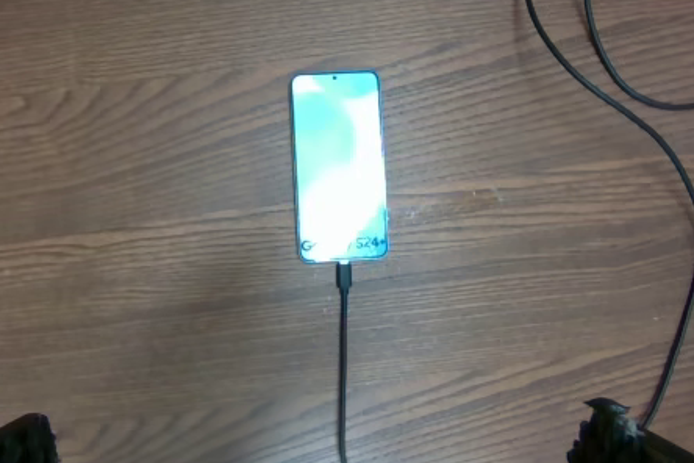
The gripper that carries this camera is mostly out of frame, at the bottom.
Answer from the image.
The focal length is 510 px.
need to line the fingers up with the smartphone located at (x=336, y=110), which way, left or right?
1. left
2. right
2.
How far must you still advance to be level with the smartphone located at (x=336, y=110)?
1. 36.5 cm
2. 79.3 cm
1.
